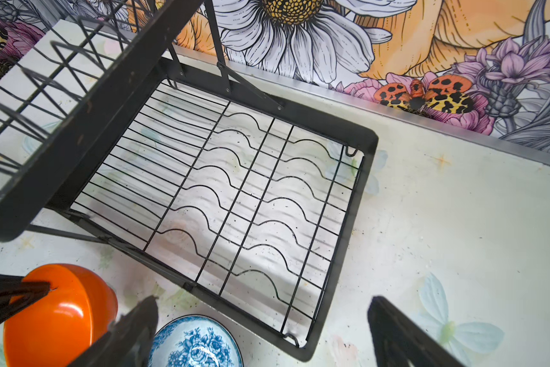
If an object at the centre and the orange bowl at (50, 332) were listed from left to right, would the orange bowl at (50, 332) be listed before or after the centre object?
before
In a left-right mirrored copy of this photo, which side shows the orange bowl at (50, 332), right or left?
right
